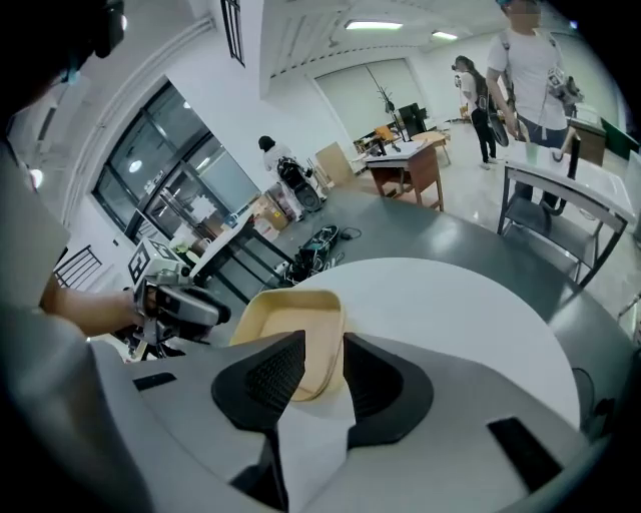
Range to the container seen at (291, 326) in meters? A rough figure will do. Write none for anything that's not in the picture.
Answer:
0.2 m
In this photo, does the spot at pixel (301, 192) lie less than 1 m from the point the shot was taken from? Answer yes or no.
Answer:
no
